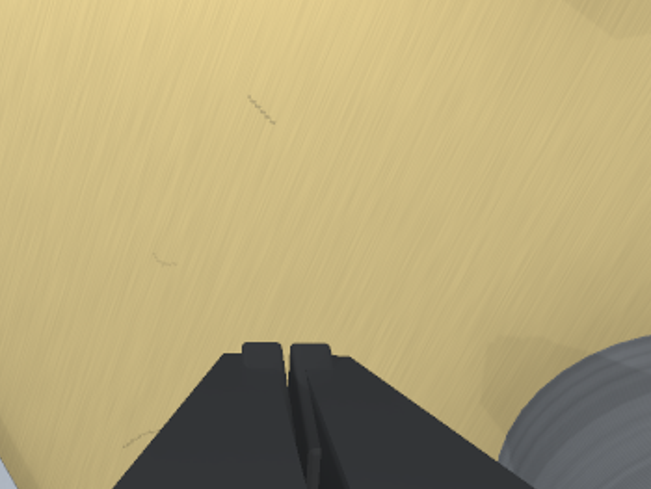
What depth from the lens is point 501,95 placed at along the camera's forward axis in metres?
0.182

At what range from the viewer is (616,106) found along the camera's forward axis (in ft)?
0.607

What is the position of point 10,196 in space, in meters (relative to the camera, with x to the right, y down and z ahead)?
(-0.073, -0.011, 0.182)

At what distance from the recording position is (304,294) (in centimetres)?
19.8

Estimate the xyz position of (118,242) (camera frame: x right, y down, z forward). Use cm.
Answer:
(-4.9, 0.0, 18.9)

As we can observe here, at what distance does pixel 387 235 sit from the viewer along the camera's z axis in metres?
0.193

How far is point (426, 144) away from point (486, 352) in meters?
0.056

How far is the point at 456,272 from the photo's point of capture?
19.8 centimetres

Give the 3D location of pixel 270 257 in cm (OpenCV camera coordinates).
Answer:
(-1.3, 0.3, 19.3)

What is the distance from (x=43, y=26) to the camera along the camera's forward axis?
0.167m

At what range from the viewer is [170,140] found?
0.180m

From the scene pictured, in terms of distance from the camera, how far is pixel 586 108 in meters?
0.185

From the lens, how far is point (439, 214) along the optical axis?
0.192m
